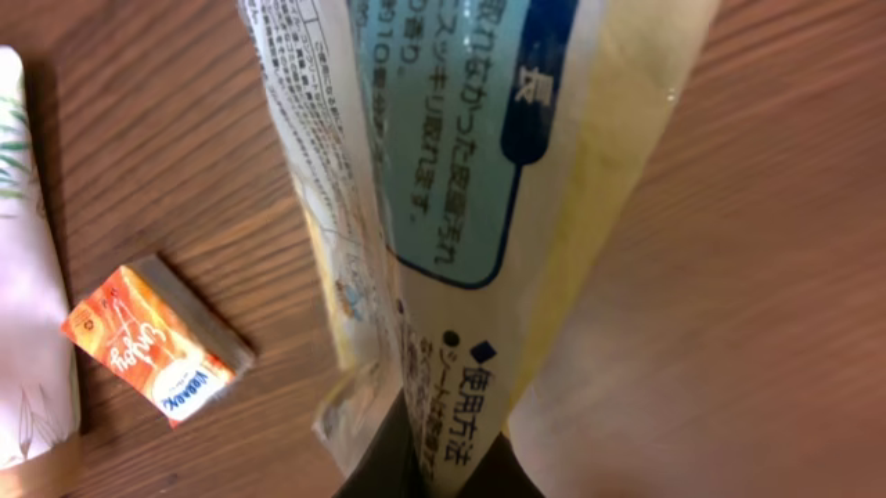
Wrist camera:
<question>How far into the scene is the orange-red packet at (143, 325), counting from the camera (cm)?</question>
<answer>~20.5 centimeters.</answer>
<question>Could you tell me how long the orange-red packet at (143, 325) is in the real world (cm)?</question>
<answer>~7.1 centimeters.</answer>
